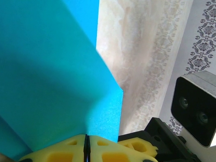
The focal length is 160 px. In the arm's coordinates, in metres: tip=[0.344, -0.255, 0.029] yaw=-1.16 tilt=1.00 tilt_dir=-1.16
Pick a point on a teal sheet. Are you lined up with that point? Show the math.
Teal sheet: at (35, 63)
Where the gripper would land if lowered vertically: (70, 134)
Error right in the picture ≈ -0.021 m
Error up in the picture ≈ 0.053 m
Picture right, in the arm's axes = (cos(yaw), sin(yaw)) = (cos(-1.16), sin(-1.16)) = (0.399, -0.917)
Picture up, in the arm's axes = (-sin(yaw), cos(yaw)) = (0.917, 0.399)
Move = error right * picture right + error up * picture up = -0.021 * (0.399, -0.917) + 0.053 * (0.917, 0.399) = (0.040, 0.040) m
New position = tip + move = (0.344, -0.255) + (0.040, 0.040) = (0.384, -0.215) m
Length of the move = sqrt(0.040^2 + 0.040^2) = 0.057 m
Lined up (within 0.02 m)? 0.057 >= 0.02, so no
